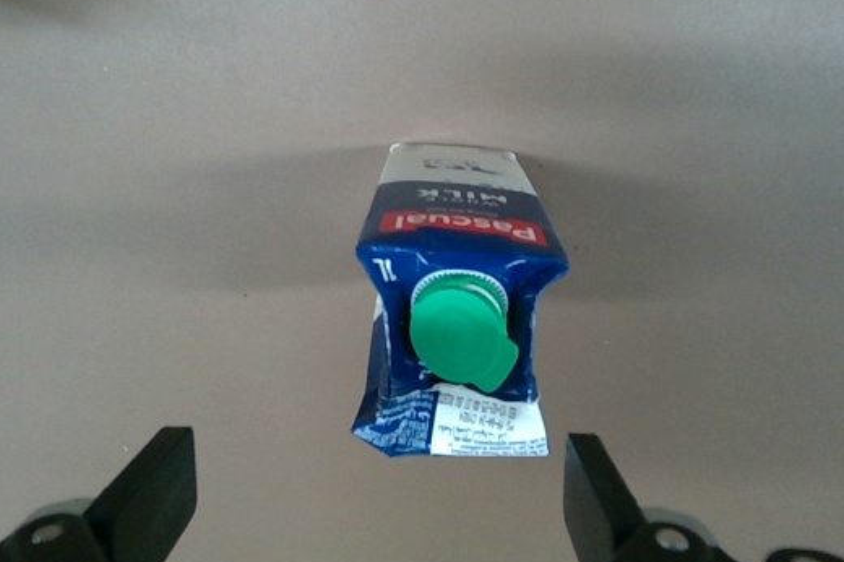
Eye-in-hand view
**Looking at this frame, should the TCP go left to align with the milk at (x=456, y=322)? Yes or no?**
No.

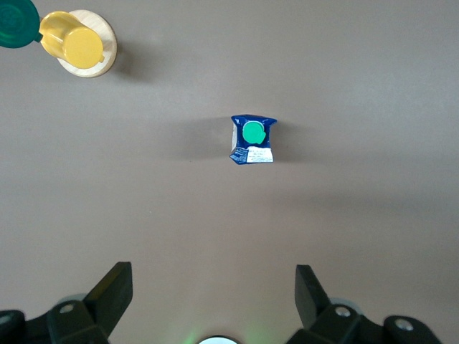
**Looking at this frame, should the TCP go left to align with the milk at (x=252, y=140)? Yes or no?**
No.

